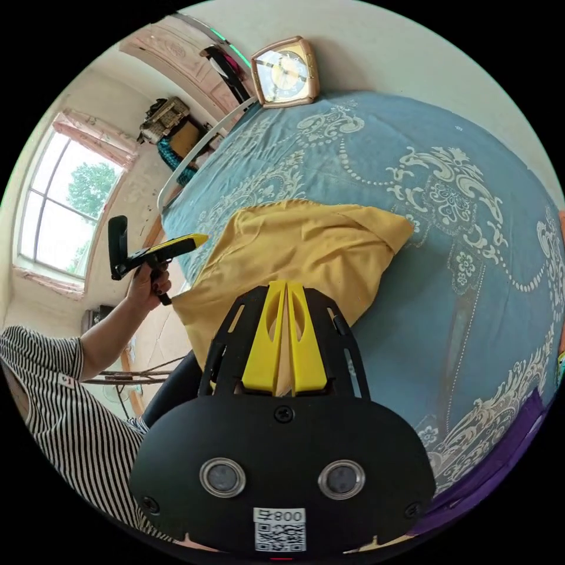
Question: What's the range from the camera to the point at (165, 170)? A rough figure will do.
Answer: 1954 millimetres

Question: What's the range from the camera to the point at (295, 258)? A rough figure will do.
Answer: 278 millimetres

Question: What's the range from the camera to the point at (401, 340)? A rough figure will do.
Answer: 190 millimetres

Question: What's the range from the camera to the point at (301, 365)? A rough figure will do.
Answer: 67 millimetres

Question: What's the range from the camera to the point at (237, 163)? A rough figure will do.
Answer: 528 millimetres

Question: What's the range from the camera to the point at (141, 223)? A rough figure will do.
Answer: 2217 millimetres

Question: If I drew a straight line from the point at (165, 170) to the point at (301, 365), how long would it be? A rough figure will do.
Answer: 3399 millimetres

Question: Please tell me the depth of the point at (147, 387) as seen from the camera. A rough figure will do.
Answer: 1496 millimetres

